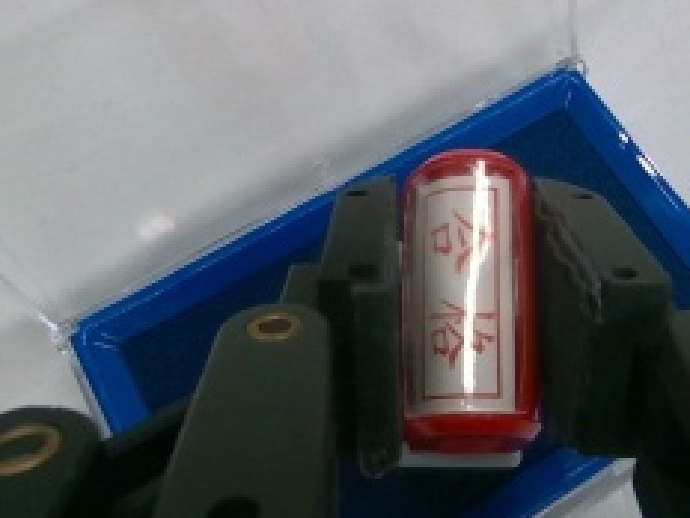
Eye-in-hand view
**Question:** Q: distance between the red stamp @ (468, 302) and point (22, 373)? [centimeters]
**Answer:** 11.5

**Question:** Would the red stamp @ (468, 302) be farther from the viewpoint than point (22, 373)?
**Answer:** No.

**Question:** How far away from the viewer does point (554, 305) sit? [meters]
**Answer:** 0.094

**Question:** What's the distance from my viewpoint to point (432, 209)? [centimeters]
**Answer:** 10.7

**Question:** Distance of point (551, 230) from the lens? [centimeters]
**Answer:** 9.9

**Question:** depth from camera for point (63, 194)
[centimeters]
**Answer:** 17.8

